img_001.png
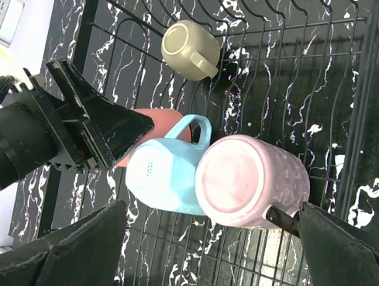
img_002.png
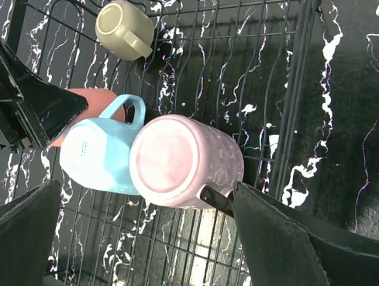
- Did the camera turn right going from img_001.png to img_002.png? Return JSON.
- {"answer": "yes"}
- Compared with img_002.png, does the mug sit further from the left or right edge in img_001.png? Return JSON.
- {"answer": "left"}
